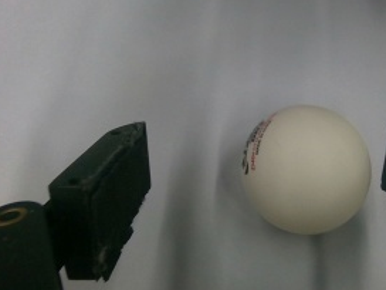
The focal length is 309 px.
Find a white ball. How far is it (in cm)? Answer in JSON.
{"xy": [307, 170], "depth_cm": 8.2}
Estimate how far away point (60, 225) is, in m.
0.062
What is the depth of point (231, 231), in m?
0.113
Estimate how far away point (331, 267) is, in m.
0.108
